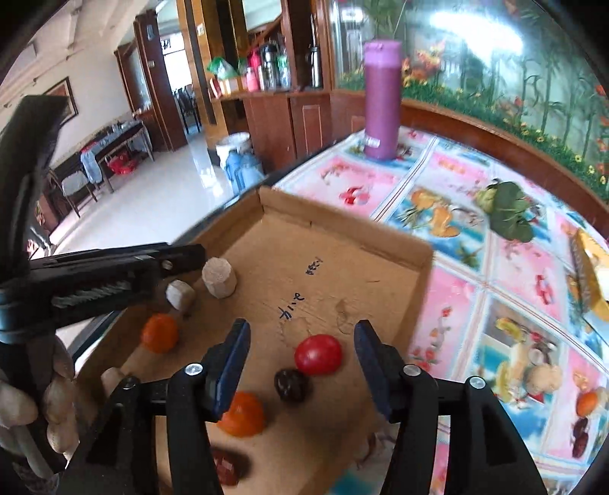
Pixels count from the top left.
Find the depth of point 139,191. Approximately 2156 mm
distance from camera to point 263,95? Approximately 1170 mm
Point 491,231 and point 291,174: distance? Approximately 304 mm
